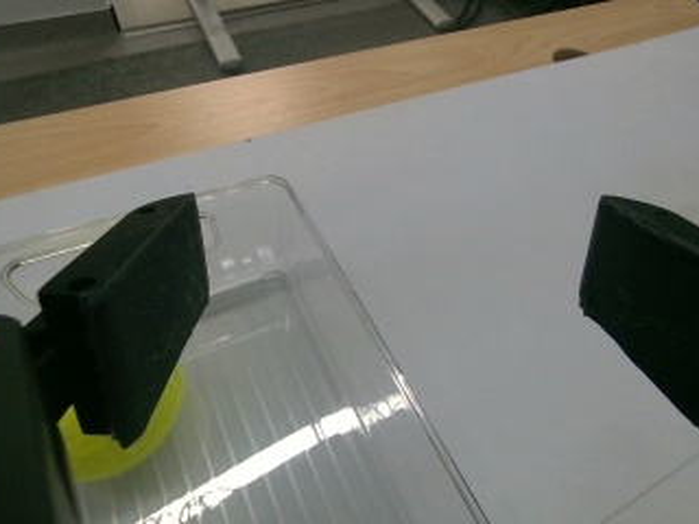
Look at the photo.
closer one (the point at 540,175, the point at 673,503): point at 673,503
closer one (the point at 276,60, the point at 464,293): point at 464,293
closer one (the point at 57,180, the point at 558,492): point at 558,492
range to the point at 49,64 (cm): 141.0
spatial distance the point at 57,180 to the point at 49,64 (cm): 137.8
